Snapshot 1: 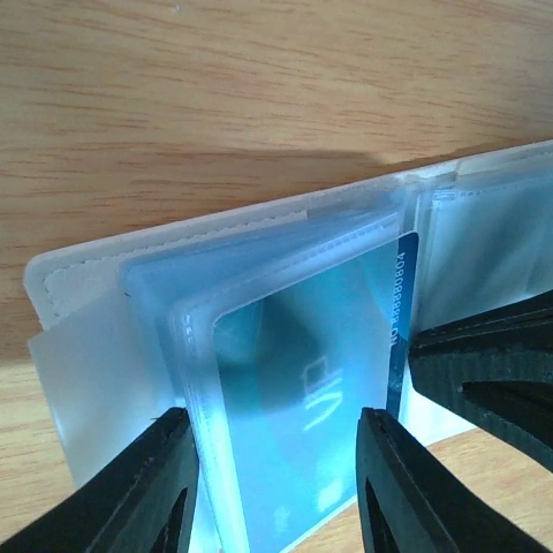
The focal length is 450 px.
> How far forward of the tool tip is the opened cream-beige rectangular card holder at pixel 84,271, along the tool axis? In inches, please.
0.4
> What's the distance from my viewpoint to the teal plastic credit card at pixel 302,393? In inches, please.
4.1
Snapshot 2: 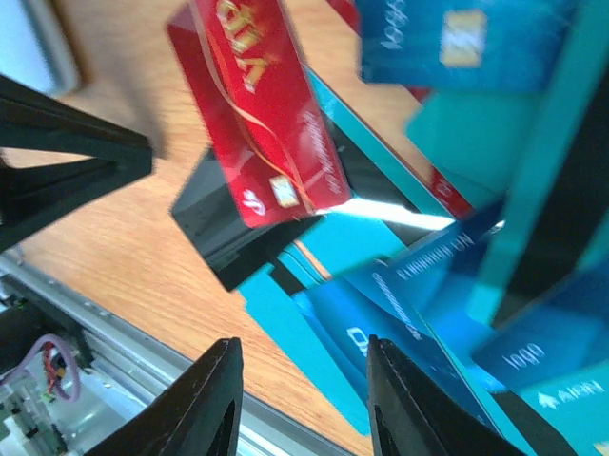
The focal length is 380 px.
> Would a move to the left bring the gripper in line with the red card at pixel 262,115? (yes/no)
yes
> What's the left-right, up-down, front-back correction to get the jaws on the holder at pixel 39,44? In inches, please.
left: 5.4; up: 2.9; forward: 5.5
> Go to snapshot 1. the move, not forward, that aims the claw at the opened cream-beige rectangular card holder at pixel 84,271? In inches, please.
left: 1.5; up: 1.3
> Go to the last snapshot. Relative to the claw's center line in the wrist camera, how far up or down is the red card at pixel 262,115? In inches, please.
up: 1.9
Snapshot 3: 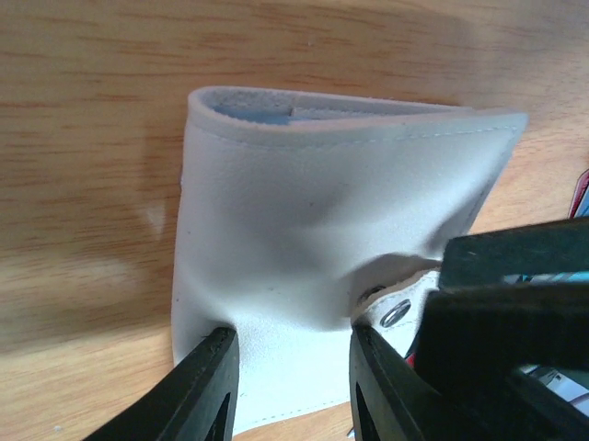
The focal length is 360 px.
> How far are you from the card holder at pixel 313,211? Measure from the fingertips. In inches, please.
1.7
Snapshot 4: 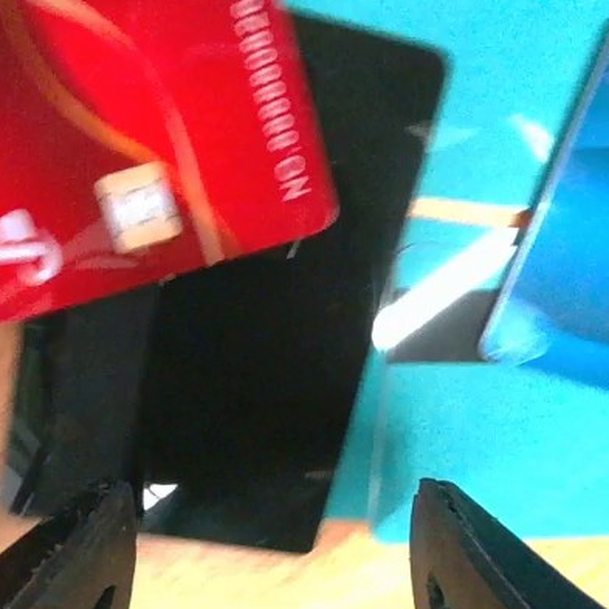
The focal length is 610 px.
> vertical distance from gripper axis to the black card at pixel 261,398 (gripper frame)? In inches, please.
up: 0.6
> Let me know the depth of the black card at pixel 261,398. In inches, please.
3.8
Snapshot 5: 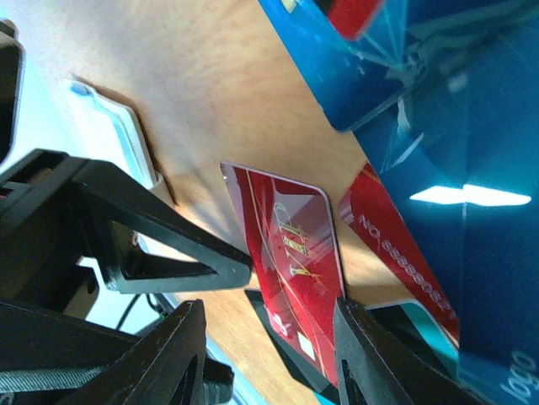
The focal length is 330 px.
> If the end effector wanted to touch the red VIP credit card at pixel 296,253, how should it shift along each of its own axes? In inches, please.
right: 0.3; up: 0.5; forward: 0.6
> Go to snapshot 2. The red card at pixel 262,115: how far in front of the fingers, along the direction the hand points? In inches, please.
2.5
